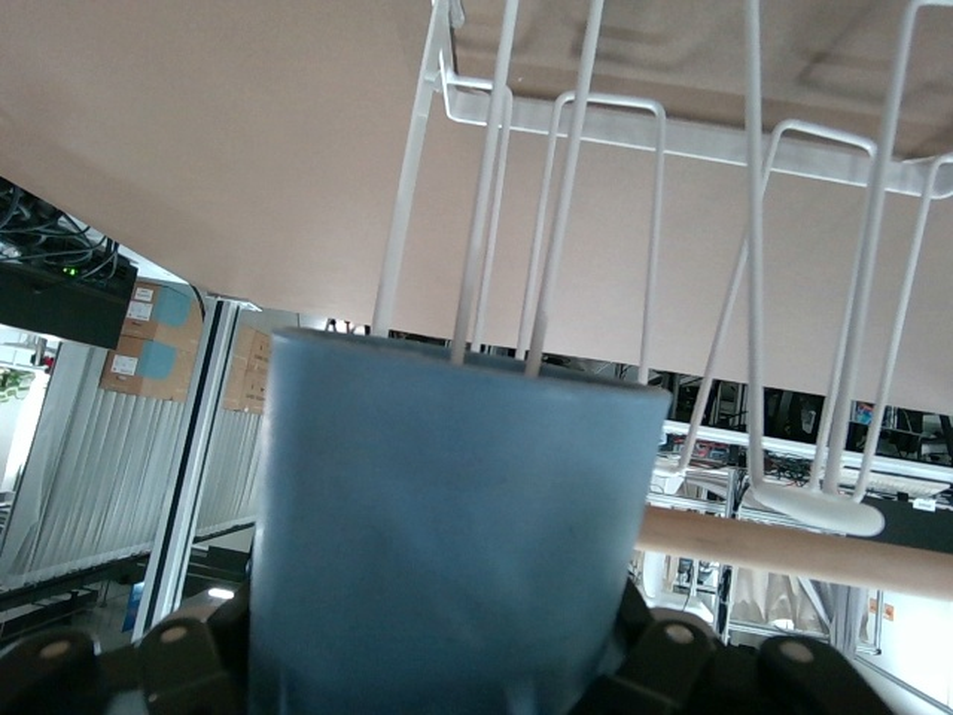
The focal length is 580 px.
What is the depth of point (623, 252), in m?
0.423
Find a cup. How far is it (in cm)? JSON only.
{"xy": [445, 505], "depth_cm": 8.6}
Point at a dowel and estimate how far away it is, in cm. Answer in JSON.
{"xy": [788, 545], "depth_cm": 16.4}
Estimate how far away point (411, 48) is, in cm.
23.9
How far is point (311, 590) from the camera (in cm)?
9.1
